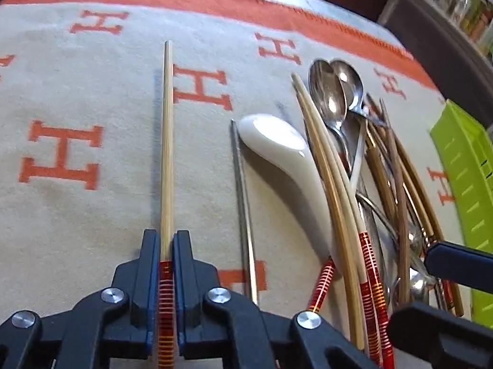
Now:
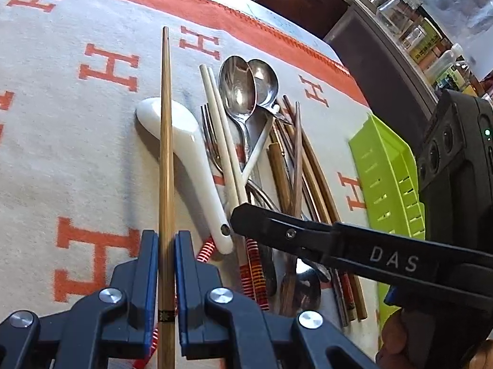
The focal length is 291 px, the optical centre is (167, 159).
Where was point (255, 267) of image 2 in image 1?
[376, 286]
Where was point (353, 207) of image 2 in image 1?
[444, 202]
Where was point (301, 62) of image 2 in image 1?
[371, 54]
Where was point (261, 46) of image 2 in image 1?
[334, 43]
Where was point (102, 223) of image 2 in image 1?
[226, 260]
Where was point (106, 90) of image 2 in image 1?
[201, 112]
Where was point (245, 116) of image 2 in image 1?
[339, 123]
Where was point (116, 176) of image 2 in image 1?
[232, 207]
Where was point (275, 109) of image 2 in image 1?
[365, 111]
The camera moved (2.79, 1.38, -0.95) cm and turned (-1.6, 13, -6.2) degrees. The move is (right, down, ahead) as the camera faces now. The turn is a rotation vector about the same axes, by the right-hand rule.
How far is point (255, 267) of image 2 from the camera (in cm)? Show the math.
In image 1: (376, 286)
Lens distortion: too large to triangulate
Depth ~ 15.4 cm
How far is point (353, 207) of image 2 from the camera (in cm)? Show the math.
In image 1: (444, 202)
Lens distortion: too large to triangulate
Depth ~ 25.4 cm
